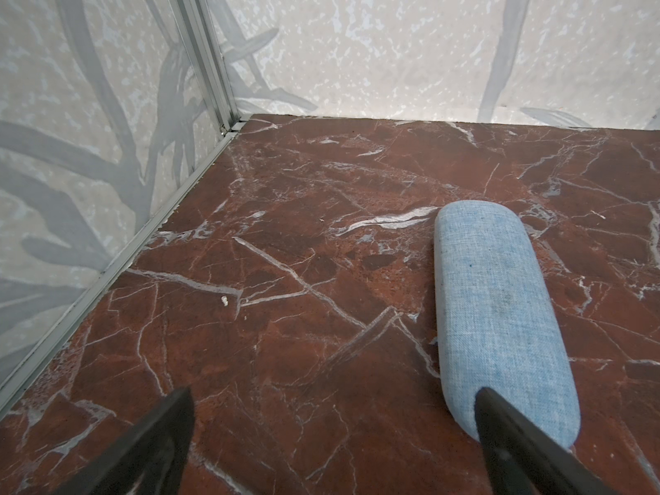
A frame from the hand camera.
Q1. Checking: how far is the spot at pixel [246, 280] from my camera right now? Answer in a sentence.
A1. It's roughly 222 millimeters from the lens.

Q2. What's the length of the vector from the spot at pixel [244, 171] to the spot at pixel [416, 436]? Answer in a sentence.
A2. My estimate is 285 millimeters.

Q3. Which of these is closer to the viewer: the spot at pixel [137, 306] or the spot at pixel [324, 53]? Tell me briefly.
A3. Should be the spot at pixel [137, 306].

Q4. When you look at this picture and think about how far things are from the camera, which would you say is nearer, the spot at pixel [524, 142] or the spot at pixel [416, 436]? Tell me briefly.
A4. Going with the spot at pixel [416, 436].

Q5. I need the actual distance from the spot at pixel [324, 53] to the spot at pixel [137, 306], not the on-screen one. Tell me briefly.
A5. Straight line: 358 millimeters.

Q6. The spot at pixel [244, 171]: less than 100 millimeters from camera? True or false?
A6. False

